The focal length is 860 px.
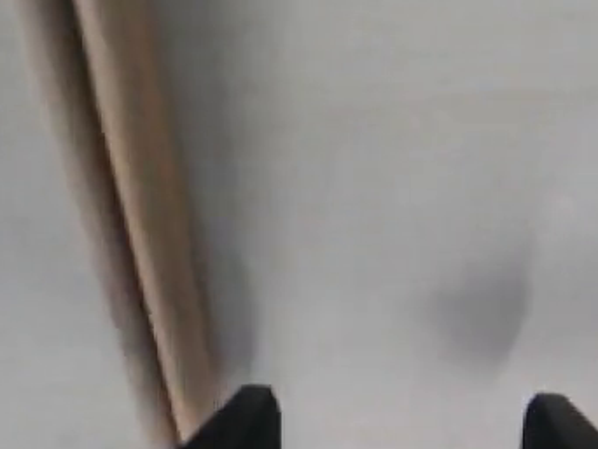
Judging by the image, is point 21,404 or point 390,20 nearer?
point 390,20

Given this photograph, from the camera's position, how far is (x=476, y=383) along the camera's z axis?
0.143 metres

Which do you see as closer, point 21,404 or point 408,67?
point 408,67

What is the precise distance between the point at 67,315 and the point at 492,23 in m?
0.077

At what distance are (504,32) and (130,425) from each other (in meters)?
0.097

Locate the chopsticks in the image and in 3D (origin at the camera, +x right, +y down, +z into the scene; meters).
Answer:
[128, 133], at (-0.021, -0.011, 0.108)

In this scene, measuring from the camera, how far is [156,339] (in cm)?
13.7

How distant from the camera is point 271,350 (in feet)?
0.454

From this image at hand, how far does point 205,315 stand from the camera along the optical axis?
0.133 meters

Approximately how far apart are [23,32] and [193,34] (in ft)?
0.061

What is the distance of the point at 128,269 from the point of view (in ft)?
0.415

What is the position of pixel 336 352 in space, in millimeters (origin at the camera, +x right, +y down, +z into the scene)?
(6, 21, 138)

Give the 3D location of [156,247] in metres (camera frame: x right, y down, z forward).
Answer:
(-0.020, 0.003, 0.122)

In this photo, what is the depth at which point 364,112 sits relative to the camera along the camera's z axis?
10.5 centimetres

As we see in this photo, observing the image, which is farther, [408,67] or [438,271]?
[438,271]

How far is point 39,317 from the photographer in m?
0.134

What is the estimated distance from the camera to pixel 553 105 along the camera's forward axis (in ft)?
0.337

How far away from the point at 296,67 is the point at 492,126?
0.083ft
